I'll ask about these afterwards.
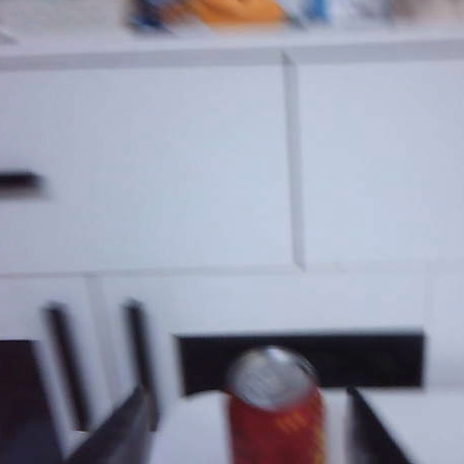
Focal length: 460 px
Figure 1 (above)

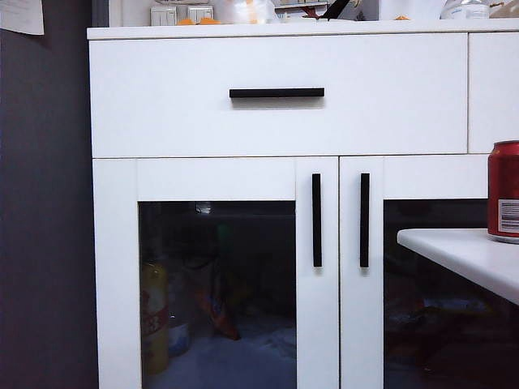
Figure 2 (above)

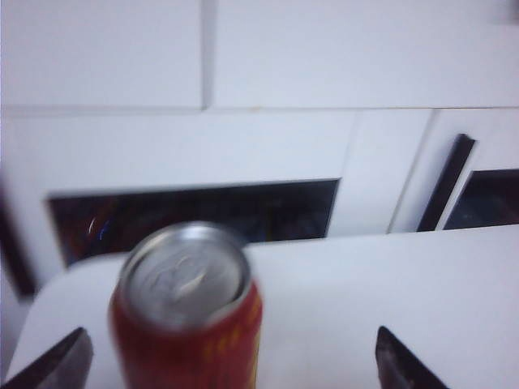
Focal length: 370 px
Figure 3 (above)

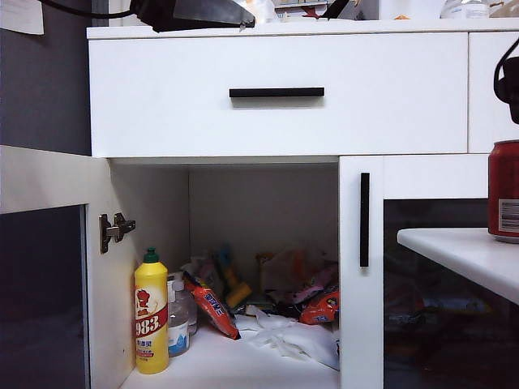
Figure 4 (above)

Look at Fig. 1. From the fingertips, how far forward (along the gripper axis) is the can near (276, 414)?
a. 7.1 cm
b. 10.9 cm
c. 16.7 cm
b.

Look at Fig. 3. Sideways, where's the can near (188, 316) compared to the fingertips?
Left 2.0 cm

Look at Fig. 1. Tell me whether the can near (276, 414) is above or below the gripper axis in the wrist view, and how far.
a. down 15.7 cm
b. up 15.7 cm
a.

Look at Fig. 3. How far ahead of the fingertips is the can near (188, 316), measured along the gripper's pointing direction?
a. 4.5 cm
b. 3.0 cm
b.

